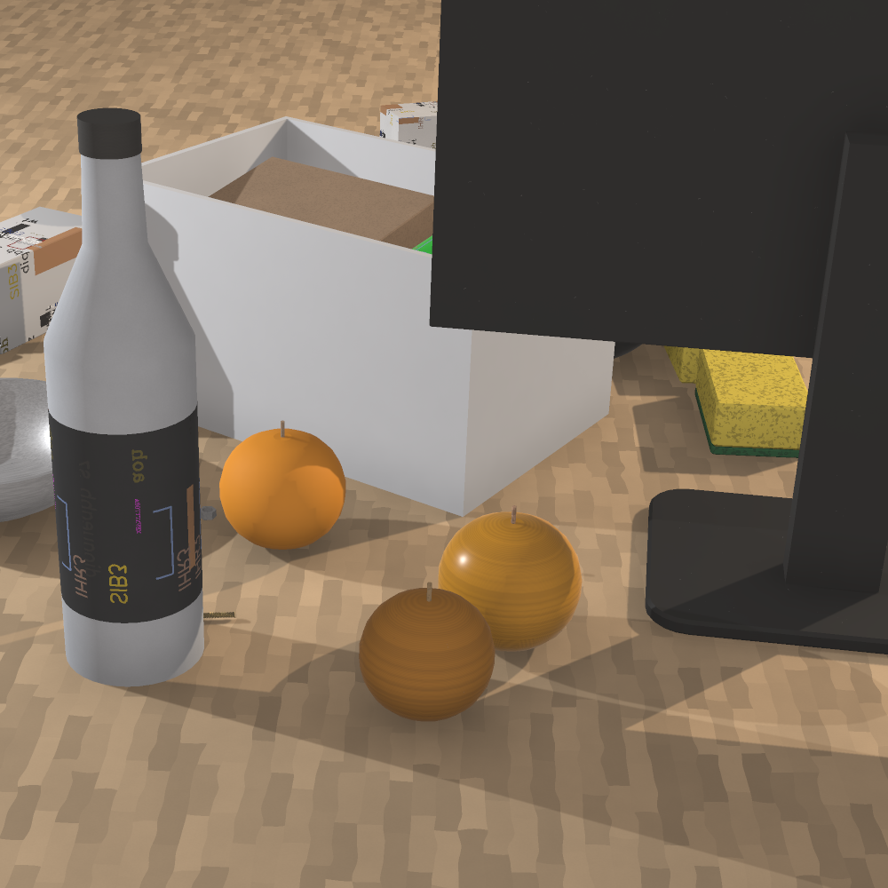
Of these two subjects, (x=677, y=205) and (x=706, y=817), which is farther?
(x=677, y=205)

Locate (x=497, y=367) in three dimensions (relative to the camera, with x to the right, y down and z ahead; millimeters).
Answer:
(34, -49, 1074)

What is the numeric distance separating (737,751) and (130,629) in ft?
1.061

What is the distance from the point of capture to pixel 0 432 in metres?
1.138

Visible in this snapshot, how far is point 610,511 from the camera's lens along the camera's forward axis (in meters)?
1.104

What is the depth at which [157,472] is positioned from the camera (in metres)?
0.854

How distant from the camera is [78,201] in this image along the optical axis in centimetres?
164.2

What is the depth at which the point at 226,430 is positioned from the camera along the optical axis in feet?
3.877

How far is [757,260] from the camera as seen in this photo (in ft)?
3.123

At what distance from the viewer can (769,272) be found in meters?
0.954

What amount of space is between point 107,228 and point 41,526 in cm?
30.3

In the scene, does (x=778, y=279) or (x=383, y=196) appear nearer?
(x=778, y=279)

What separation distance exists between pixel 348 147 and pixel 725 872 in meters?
0.685

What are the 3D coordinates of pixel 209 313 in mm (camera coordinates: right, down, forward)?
(-161, -90, 1151)

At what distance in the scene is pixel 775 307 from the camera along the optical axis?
96.2cm

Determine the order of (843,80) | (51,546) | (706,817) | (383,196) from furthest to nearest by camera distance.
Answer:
(383,196) → (51,546) → (843,80) → (706,817)

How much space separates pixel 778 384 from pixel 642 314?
262mm

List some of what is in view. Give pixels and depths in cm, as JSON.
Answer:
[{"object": "bottle", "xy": [123, 432], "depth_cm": 83.8}]
